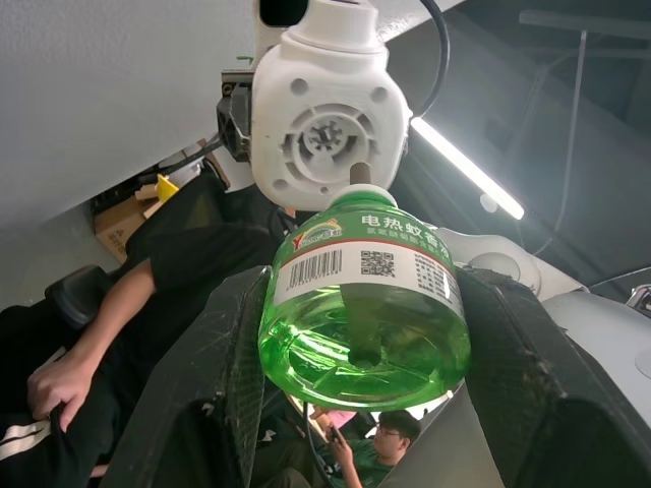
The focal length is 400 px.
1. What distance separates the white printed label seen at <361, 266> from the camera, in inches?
Approximately 2.9 in.
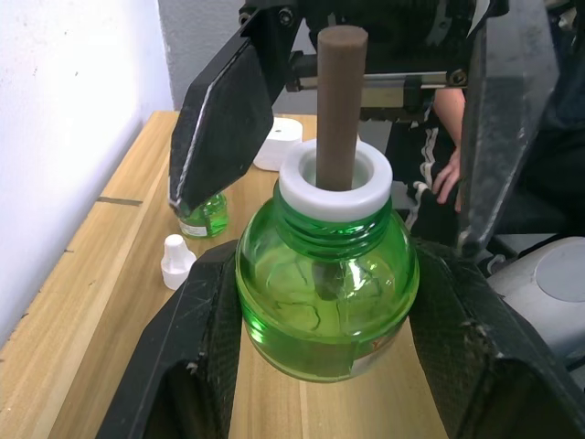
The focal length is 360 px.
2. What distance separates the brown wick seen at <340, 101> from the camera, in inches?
Approximately 2.3 in.
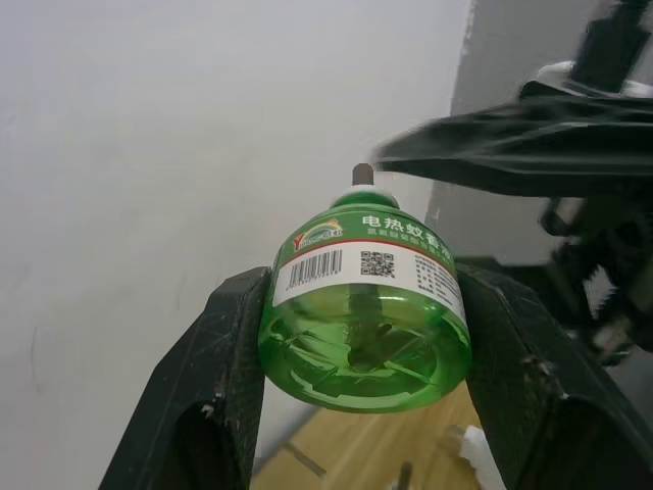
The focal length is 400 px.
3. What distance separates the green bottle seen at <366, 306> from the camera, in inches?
Approximately 2.7 in.
